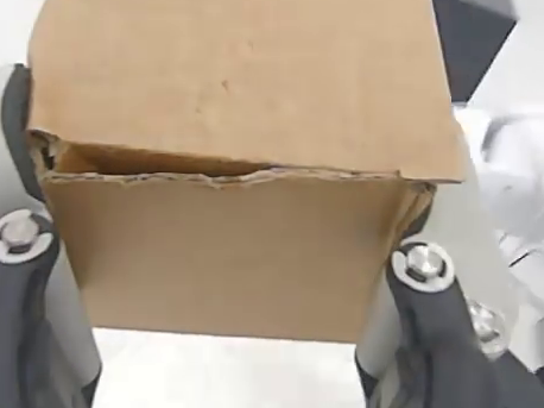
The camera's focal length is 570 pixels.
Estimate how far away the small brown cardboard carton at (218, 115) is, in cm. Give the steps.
Actual span ≈ 7.3 cm
Edges: (31, 108), (456, 126)
Apparent span = √((456 - 31)² + (126 - 108)²) = 425 px
Depth = focal length × actual span / apparent span = 570 × 7.3 / 425 = 9.8 cm
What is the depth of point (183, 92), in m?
0.098
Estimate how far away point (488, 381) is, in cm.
7.5
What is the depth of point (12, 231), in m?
0.086
